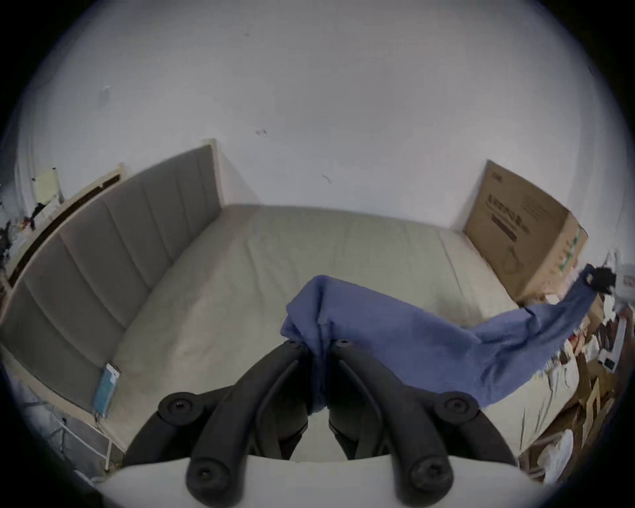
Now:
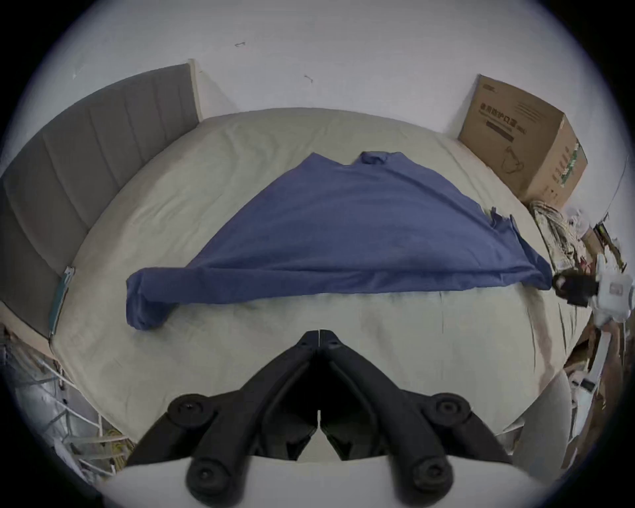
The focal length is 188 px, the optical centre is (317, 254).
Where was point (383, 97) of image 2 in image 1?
[396, 198]
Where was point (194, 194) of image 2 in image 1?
[234, 346]
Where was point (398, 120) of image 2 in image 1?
[407, 221]
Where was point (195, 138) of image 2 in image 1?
[219, 242]
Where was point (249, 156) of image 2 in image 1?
[276, 303]
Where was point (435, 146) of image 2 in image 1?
[439, 259]
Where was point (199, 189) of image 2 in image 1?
[237, 340]
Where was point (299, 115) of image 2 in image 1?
[317, 226]
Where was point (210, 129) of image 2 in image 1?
[233, 232]
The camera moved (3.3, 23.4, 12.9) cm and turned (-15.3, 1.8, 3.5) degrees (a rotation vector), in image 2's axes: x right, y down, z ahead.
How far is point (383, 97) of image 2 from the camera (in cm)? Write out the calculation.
Match in image 1: (396, 198)
Lens distortion: too large to triangulate
Estimated depth ≈ 69.2 cm
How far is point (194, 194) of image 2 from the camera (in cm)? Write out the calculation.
Match in image 1: (234, 346)
Lens distortion: too large to triangulate
Estimated depth ≈ 29.5 cm
